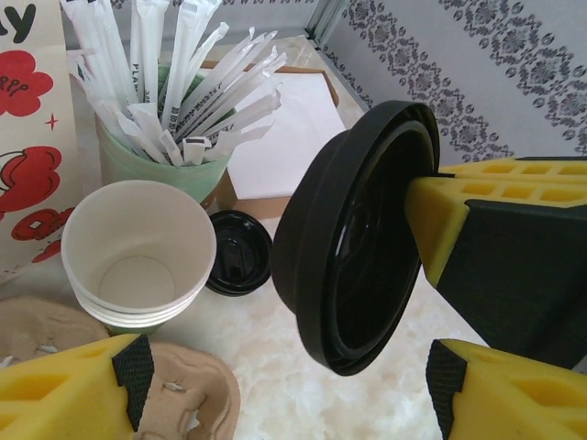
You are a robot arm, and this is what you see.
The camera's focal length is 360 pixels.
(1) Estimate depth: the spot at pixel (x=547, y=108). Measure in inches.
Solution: 19.7 inches
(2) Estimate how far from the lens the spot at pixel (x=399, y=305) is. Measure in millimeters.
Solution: 150 millimeters
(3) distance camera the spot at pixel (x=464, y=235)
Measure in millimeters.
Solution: 112 millimeters
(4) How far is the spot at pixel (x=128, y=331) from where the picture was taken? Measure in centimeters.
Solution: 27.4 centimeters
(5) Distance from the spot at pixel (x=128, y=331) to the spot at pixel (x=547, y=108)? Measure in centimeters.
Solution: 59.0 centimeters
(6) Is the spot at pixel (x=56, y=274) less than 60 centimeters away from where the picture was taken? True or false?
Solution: True
